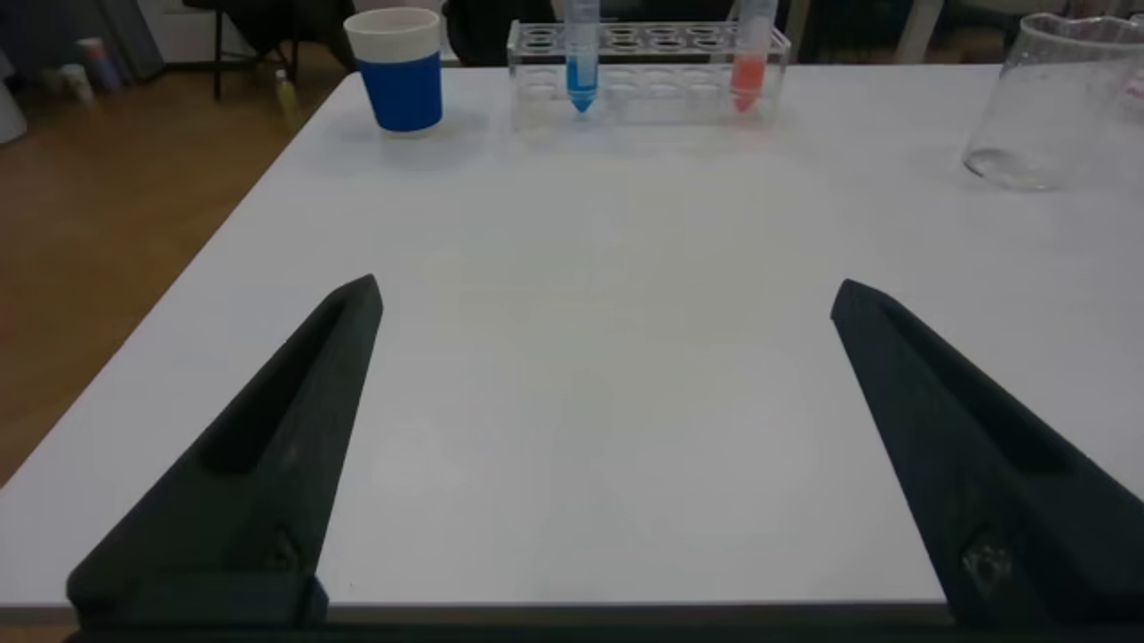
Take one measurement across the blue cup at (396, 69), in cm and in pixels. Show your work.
Physical size ≈ 6.6 cm
Opposite edges: (359, 72), (441, 67)
Apparent size = √((441 - 359)² + (72 - 67)²) = 82 px
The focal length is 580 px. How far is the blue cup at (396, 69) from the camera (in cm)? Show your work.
Distance = focal length × physical size / apparent size = 580 × 6.6 / 82 = 46.7 cm
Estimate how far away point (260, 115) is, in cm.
235.1
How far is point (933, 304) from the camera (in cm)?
33.9
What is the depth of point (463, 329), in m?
0.33
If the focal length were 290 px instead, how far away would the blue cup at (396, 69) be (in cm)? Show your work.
Distance = focal length × physical size / apparent size = 290 × 6.6 / 82 = 23.3 cm
